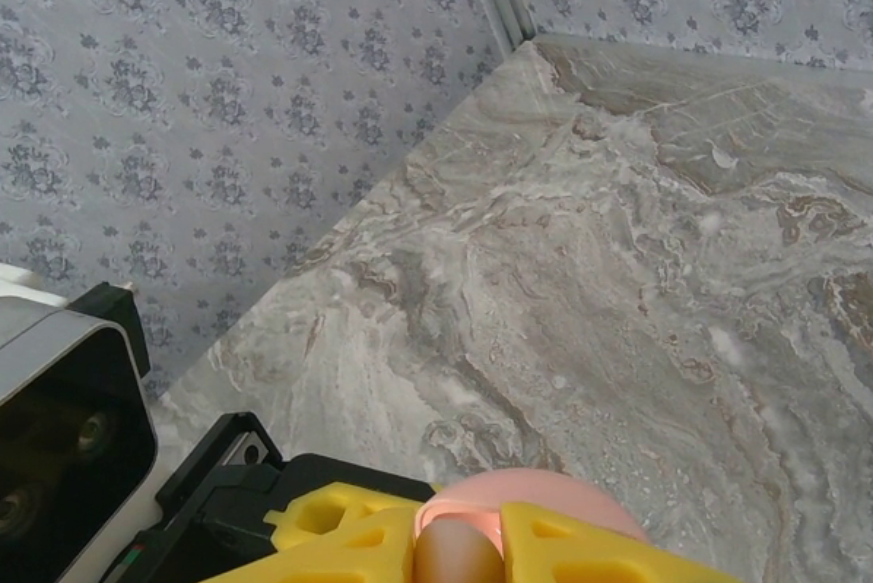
I need to line up with the pale pink earbud @ column 451, row 579. How far sideways?

1 mm left

